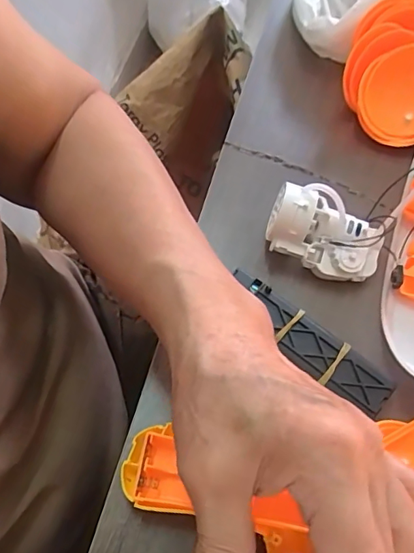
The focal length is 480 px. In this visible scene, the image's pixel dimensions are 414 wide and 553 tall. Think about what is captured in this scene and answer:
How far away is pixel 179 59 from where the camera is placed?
25.20 inches

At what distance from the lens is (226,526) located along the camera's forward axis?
15.1 cm

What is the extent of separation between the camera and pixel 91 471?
0.271 meters

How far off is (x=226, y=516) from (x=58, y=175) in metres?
0.196

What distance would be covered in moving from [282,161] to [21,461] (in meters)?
0.261

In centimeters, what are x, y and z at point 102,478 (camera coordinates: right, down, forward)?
(-6.5, 12.5, 27.6)

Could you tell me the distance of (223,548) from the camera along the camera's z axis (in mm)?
151

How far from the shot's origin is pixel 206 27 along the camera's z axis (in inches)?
25.29

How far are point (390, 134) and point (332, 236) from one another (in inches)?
4.56

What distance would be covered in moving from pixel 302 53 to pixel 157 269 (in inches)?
11.34

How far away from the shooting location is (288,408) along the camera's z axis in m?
0.152

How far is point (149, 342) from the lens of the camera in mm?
352

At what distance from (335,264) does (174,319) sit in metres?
0.137

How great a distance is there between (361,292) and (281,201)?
0.075 meters

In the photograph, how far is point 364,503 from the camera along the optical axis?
0.449ft

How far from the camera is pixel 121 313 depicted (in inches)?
14.32

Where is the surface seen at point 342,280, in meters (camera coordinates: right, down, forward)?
(0.084, 0.007, 0.311)

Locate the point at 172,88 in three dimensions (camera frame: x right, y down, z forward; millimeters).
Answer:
(-47, -226, 661)
